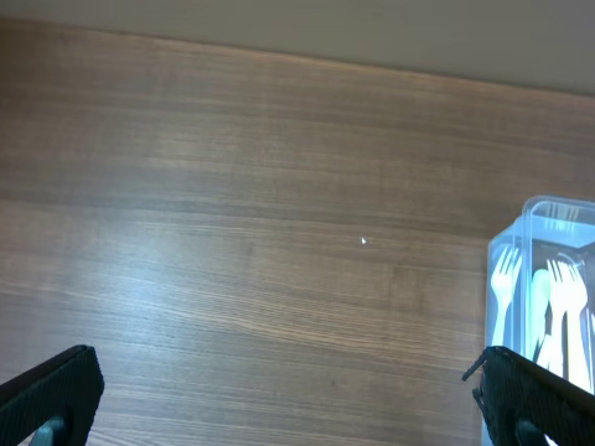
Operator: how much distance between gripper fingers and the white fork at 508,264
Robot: about 44.7 cm
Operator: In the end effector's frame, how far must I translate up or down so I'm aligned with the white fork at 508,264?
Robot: down: 17.5 cm
